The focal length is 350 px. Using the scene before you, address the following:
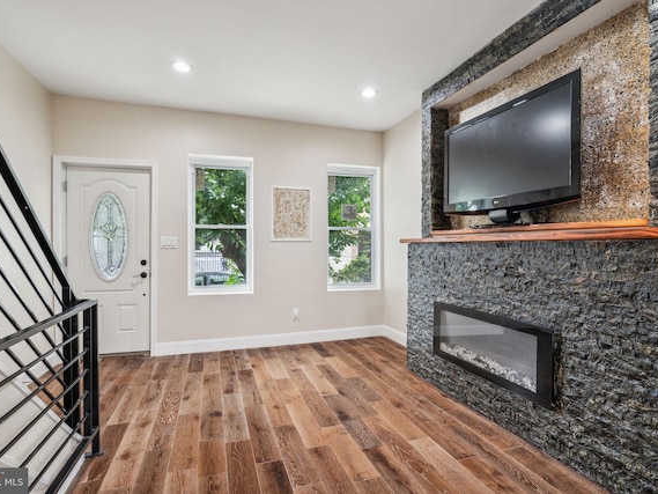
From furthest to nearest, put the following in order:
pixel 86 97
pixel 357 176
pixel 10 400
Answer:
pixel 357 176 → pixel 86 97 → pixel 10 400

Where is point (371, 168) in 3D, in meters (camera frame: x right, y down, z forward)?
(0.54, -1.01, 4.51)

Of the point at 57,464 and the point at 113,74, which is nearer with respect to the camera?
the point at 57,464

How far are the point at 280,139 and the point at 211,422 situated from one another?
3.02 m

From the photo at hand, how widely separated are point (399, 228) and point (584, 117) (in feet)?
7.24

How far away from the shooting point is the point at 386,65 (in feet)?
9.47

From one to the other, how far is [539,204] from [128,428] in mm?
2937

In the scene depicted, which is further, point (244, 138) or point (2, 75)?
point (244, 138)

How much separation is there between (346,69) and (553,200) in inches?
74.0

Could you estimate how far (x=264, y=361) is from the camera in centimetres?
350

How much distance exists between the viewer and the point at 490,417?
2.37m

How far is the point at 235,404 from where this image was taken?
257 centimetres

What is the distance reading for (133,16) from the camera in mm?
2216

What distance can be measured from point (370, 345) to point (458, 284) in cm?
169

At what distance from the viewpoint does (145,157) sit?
360cm

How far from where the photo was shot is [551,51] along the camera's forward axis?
2.35 metres

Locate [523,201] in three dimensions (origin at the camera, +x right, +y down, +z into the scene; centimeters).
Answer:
(124, -29, 229)

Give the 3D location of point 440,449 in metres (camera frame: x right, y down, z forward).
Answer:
(0.64, 1.16, 2.04)

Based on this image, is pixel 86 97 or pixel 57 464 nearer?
pixel 57 464

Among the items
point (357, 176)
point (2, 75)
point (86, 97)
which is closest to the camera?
point (2, 75)

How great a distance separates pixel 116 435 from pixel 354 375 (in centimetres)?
184

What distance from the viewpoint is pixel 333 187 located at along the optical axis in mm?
4430

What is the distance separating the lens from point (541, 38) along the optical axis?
221 centimetres
